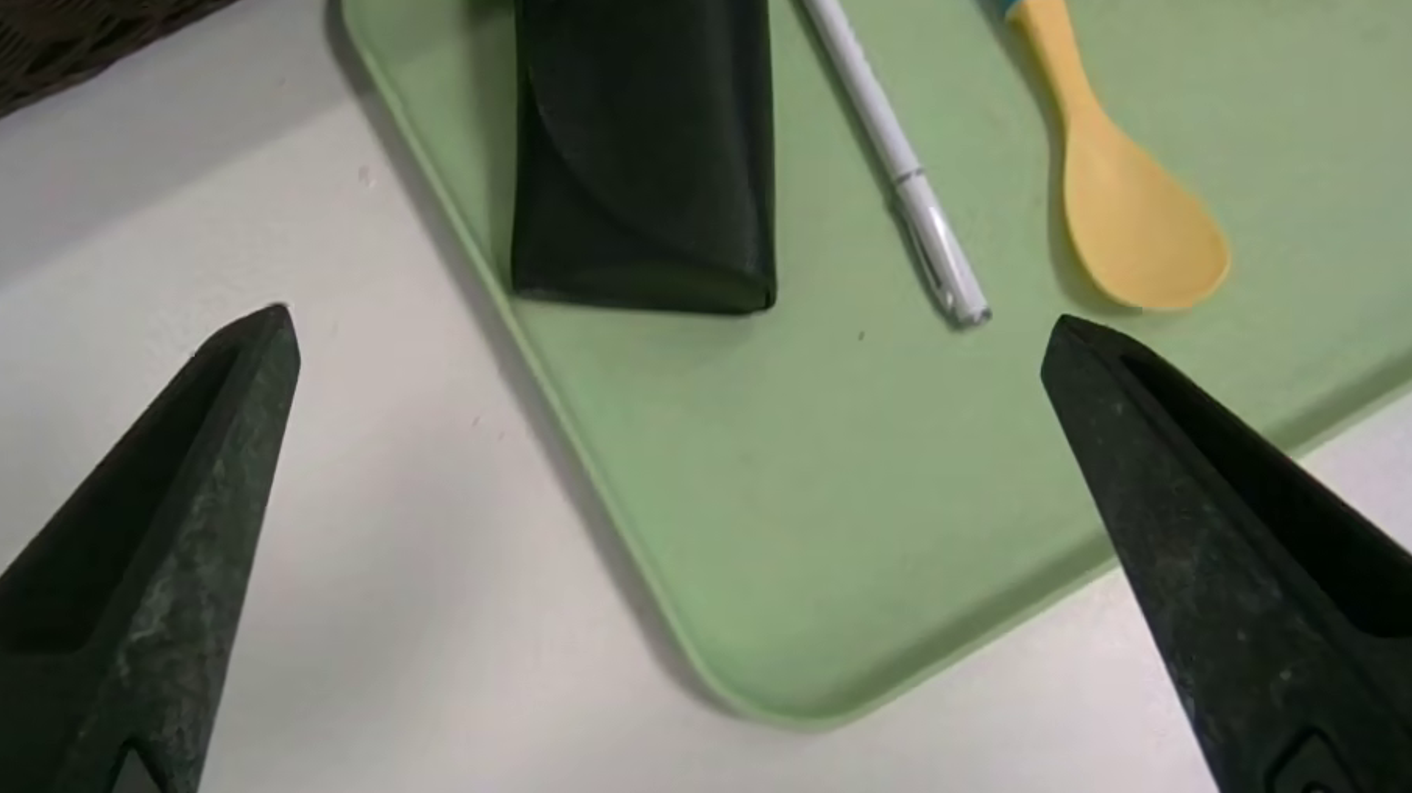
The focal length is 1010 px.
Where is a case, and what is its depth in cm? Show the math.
Pixel: (636, 56)
Opposite edges: (517, 64), (770, 59)
Size in pixels = √((770 - 517)² + (64 - 59)²) = 253 px
Actual size ≈ 6.8 cm
Depth = focal length · actual size / size in pixels = 1010 · 6.8 / 253 = 27.1 cm
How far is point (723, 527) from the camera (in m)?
0.280
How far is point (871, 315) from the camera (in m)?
0.292
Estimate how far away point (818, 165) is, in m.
0.301
